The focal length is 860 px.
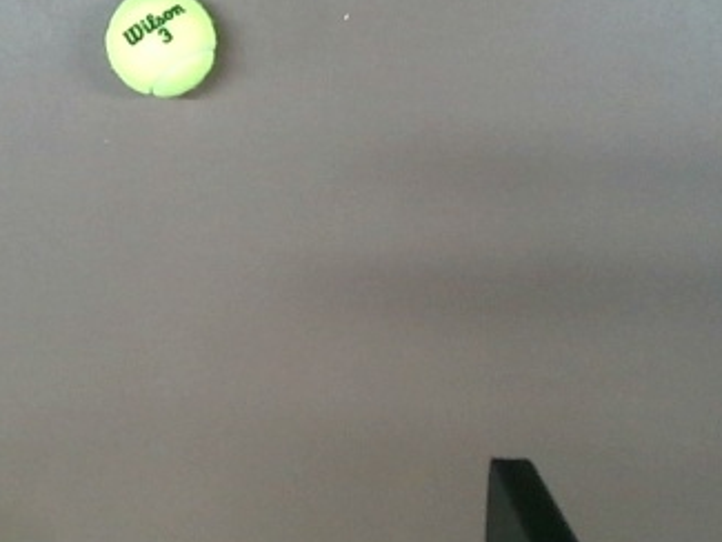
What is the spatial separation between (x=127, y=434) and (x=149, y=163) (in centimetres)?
19.9

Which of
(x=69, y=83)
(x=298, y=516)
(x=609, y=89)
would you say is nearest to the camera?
(x=69, y=83)

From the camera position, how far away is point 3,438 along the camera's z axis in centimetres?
62.0

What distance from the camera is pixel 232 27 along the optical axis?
565mm

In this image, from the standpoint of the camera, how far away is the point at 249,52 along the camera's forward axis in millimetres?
571

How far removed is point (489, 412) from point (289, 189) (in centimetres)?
22.0

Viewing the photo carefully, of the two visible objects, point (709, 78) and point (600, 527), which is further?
point (600, 527)

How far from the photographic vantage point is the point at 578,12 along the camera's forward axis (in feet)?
1.928

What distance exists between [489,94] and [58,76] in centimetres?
29.6

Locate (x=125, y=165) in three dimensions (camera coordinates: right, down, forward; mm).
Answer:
(-163, -73, 581)

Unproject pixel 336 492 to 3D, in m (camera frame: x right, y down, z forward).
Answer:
(-0.020, 0.161, 0.655)

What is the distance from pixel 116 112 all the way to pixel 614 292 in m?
0.375

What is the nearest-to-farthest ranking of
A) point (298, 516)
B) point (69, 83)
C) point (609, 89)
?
point (69, 83)
point (609, 89)
point (298, 516)

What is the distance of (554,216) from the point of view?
0.621 meters

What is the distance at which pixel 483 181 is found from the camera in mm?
610

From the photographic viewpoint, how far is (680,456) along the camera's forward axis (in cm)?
67.6

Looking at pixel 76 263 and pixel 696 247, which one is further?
pixel 696 247

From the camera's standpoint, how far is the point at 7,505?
2.076ft

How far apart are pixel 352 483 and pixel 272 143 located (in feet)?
0.847

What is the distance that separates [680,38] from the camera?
23.60 inches

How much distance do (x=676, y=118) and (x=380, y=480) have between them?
13.20 inches

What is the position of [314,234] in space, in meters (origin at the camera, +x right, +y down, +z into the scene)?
(-0.034, -0.027, 0.606)

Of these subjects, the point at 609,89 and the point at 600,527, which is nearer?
the point at 609,89
